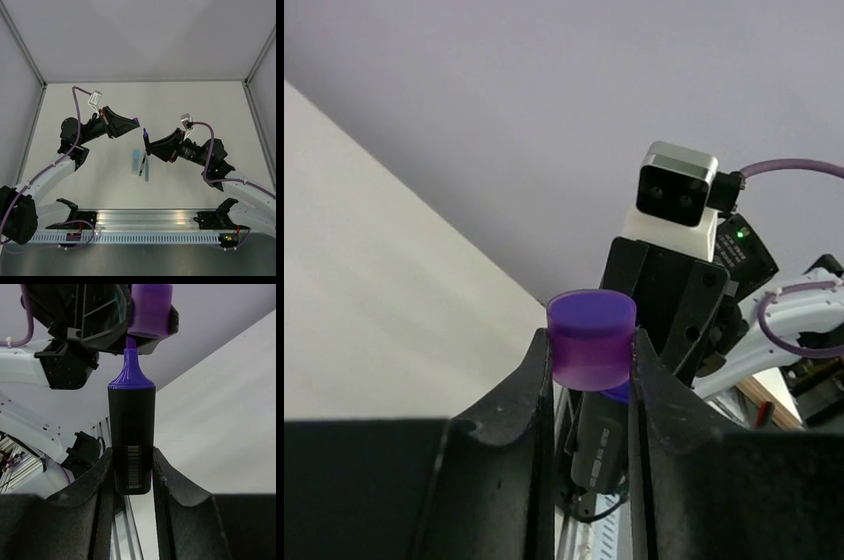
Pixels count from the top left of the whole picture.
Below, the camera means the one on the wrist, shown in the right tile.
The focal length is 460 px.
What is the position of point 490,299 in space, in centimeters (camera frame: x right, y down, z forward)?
(-11.1, 3.0, 71.7)

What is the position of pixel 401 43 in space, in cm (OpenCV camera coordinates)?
(-25.0, -36.4, 72.1)

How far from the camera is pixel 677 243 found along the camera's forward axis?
27.8 centimetres

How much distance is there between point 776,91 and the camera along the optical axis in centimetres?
66.3

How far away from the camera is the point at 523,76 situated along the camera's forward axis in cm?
71.4

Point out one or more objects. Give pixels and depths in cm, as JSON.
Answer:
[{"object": "cap", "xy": [592, 338], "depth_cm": 12.5}]

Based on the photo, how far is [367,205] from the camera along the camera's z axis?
0.65m

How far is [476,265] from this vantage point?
2.456 ft

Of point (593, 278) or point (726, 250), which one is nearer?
point (726, 250)

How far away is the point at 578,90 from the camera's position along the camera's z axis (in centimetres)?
70.9

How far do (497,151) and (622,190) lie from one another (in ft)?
0.72

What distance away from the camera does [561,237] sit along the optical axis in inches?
32.44

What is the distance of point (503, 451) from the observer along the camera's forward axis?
61 mm

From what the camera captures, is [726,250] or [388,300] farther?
[388,300]

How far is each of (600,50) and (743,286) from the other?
499mm

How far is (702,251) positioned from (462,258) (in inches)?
20.51

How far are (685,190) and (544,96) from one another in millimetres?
530

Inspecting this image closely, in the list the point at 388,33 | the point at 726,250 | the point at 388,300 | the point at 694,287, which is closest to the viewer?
the point at 694,287
